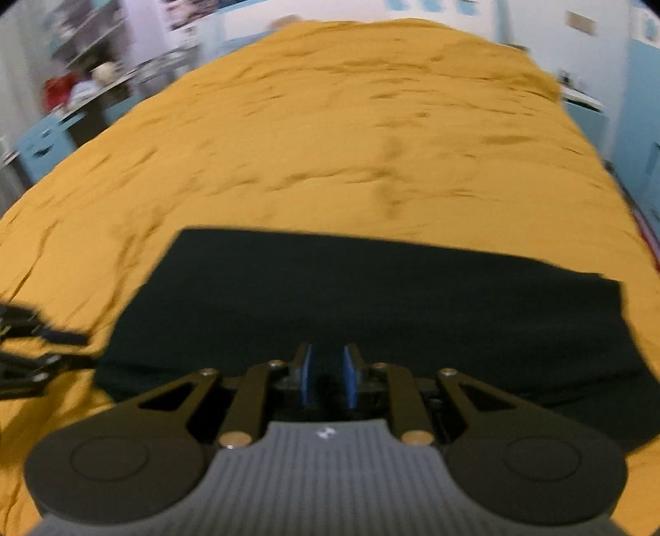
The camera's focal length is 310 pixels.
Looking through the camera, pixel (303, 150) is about 462 mm away.
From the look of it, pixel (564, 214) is 303 mm from the camera.
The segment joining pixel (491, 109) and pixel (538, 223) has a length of 405 mm.
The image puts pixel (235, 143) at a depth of 555 mm.
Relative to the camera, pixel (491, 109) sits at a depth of 545 mm.
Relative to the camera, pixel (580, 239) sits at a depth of 271 mm.
